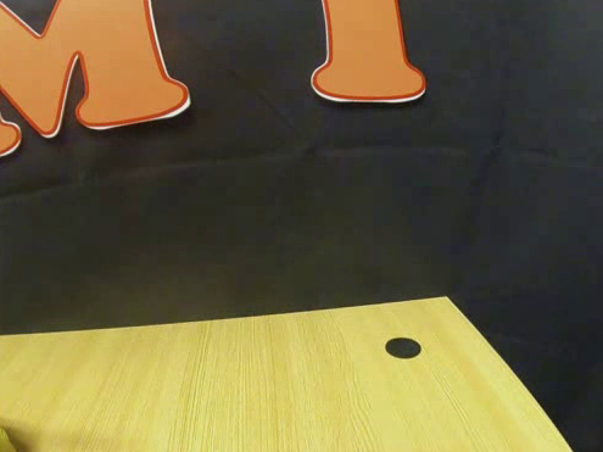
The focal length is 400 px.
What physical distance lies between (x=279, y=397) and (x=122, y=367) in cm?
25.8

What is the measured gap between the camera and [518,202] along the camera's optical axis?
60.2 cm

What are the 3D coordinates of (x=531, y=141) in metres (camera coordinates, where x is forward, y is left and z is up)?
(0.556, -0.386, 0.179)

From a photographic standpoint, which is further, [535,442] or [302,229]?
[302,229]

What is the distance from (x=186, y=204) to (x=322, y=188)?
0.629 ft

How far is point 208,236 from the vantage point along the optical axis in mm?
566

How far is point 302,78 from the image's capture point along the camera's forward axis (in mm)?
483

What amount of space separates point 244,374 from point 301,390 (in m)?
0.09

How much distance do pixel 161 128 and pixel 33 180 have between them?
0.697 feet

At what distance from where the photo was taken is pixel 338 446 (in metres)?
0.38

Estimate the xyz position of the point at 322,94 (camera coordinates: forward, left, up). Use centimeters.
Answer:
(49.5, -3.4, 19.9)

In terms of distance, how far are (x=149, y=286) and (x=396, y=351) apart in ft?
1.34

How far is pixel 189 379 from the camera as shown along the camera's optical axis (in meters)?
0.50

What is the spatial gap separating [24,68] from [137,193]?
0.896 feet

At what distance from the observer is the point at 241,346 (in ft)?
1.88

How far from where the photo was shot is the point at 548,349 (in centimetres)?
77.9

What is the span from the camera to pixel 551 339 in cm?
76.2

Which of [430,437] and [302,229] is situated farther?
[302,229]

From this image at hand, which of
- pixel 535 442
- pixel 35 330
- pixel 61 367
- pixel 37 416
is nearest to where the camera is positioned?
pixel 535 442

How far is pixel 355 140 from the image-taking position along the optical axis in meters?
0.53

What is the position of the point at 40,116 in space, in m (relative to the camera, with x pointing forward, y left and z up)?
(0.434, 0.338, 0.194)

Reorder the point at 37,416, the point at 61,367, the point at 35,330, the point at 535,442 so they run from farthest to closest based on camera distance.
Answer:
the point at 35,330 > the point at 61,367 > the point at 37,416 > the point at 535,442

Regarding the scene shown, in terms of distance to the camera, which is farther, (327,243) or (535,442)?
(327,243)
